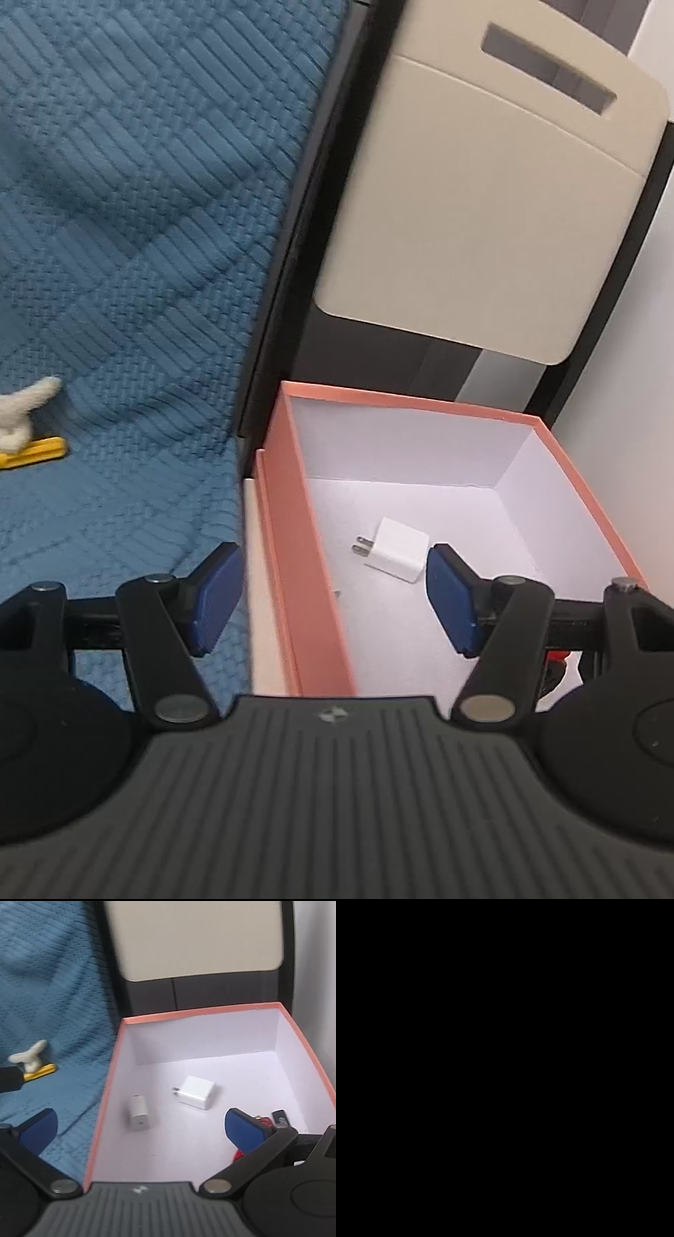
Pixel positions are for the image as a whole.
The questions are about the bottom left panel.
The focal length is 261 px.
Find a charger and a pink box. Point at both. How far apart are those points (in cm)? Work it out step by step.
Charger: pixel (196, 1092), depth ≈ 43.0 cm
Pink box: pixel (297, 1064), depth ≈ 38.6 cm
Gap in the image plane ≈ 17.8 cm
Depth gap = 43.0 - 38.6 = 4.4 cm
Total distance = √(gap in the image plane² + depth gap²) = √(17.8² + 4.4²) = 18.3 cm
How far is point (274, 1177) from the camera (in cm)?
5.5
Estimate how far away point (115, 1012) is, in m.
0.53
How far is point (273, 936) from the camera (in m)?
0.38
